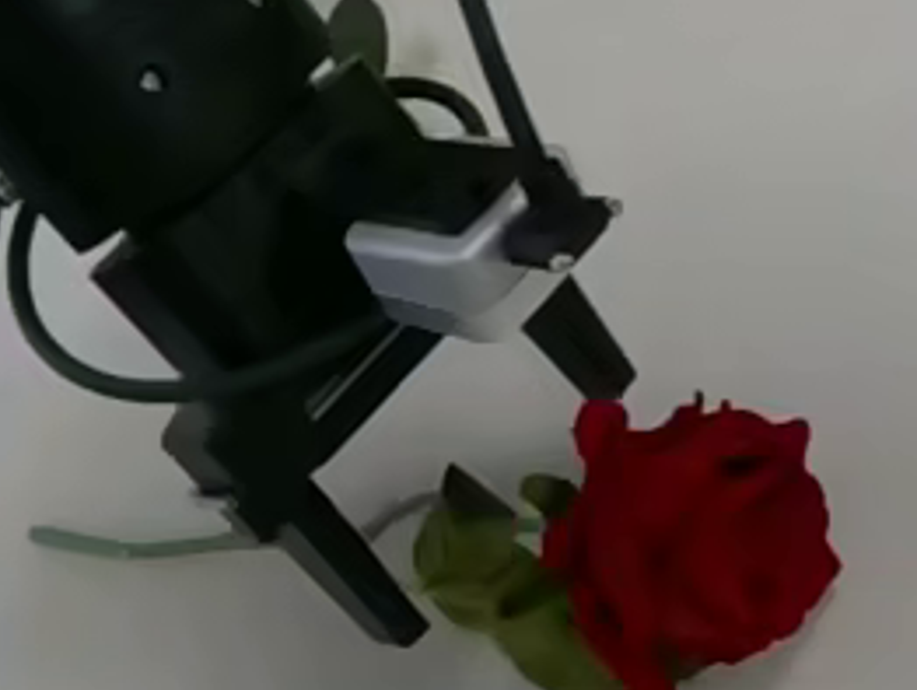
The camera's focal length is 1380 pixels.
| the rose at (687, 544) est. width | 3 inches |
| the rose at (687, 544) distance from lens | 14 inches |
